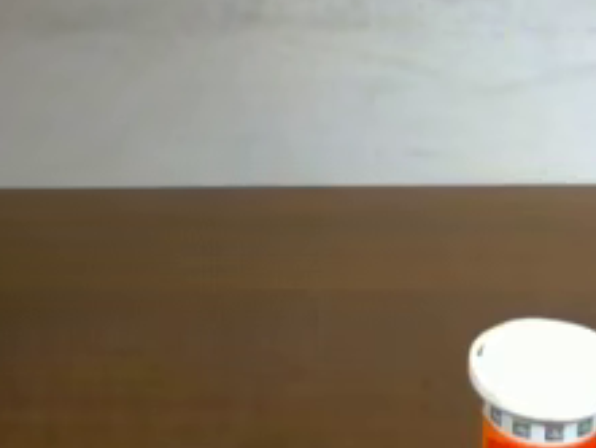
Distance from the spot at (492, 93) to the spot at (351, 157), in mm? About 107mm
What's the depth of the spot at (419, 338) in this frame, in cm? About 45.3cm
